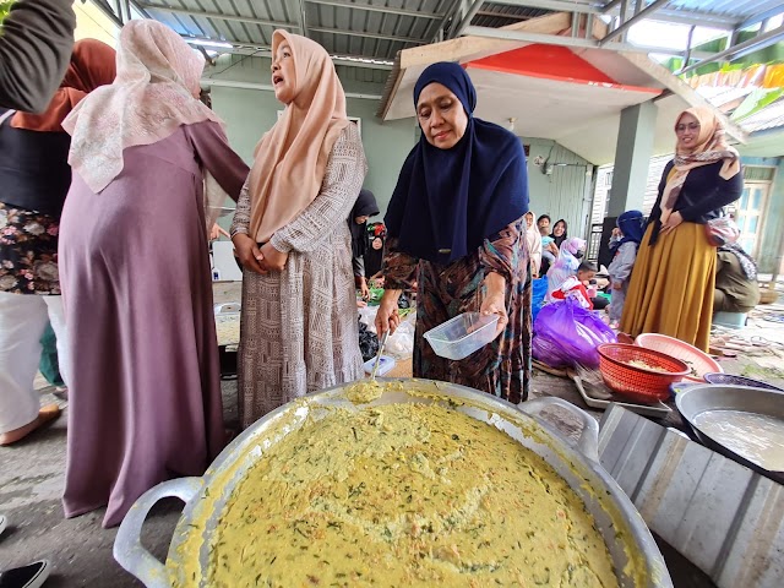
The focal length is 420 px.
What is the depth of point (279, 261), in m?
1.44
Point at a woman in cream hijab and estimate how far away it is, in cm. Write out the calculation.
Position in the image: (298, 237)
Edge pixels: (283, 402), (312, 42)
Apparent span = √((312 - 283)² + (402 - 42)²) = 361 px
True span ≈ 129.7 cm
Depth = focal length × true span / apparent span = 420 × 129.7 / 361 = 150.9 cm
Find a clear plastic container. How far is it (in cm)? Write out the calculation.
Position in the image: (462, 335)
Edge pixels: (430, 346), (497, 321)
Apparent span = √((497 - 430)² + (346 - 321)²) = 72 px
True span ≈ 20.1 cm
Depth = focal length × true span / apparent span = 420 × 20.1 / 72 = 117.2 cm
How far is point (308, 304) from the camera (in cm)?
153.8
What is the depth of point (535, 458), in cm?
97.0
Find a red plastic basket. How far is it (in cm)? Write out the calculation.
Position in the image: (640, 375)
Edge pixels: (599, 361), (679, 381)
Apparent span = √((679 - 599)² + (381 - 361)²) = 82 px
True span ≈ 35.0 cm
Depth = focal length × true span / apparent span = 420 × 35.0 / 82 = 179.3 cm
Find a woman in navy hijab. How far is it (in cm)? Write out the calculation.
Position in the image: (462, 237)
Edge pixels: (445, 63), (479, 388)
Apparent span = √((479 - 445)² + (388 - 63)²) = 327 px
True span ≈ 109.5 cm
Depth = focal length × true span / apparent span = 420 × 109.5 / 327 = 140.6 cm
